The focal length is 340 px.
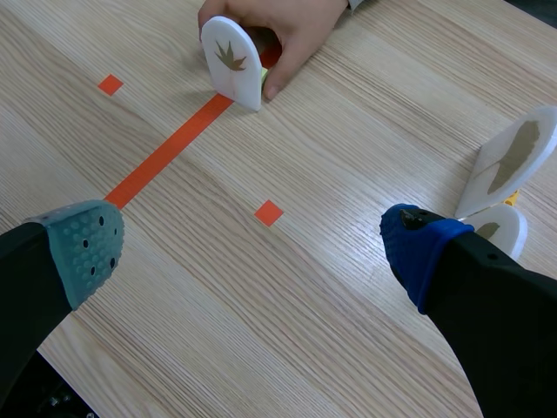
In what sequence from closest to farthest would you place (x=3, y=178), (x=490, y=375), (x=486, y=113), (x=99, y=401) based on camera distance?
(x=490, y=375)
(x=99, y=401)
(x=3, y=178)
(x=486, y=113)

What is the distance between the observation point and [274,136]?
1.128 feet

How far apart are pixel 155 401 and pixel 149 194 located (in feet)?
0.571

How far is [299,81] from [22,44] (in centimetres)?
30.3

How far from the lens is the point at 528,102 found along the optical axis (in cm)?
37.1

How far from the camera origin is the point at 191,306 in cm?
28.8

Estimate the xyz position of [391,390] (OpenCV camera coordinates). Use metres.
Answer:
(0.087, 0.149, 0.274)

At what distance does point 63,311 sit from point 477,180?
33.4cm

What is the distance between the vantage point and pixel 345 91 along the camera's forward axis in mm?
365

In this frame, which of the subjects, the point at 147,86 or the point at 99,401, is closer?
the point at 99,401

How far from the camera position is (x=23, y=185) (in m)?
0.313

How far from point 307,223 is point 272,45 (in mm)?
208

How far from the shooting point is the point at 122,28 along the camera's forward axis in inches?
14.84

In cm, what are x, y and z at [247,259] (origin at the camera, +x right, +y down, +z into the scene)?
(-3.2, 4.6, 30.3)

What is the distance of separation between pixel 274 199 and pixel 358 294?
0.374 feet

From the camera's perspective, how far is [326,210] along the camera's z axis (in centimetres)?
32.1

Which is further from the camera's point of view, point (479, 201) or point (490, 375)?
point (479, 201)

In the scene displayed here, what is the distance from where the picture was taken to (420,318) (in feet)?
0.964

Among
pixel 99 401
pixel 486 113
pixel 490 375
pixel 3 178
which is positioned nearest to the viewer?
pixel 490 375

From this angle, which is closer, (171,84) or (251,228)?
(251,228)

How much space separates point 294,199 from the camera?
323 millimetres

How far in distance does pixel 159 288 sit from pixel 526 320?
0.277m

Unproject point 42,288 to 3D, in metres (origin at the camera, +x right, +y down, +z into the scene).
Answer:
(-0.059, 0.020, 0.083)
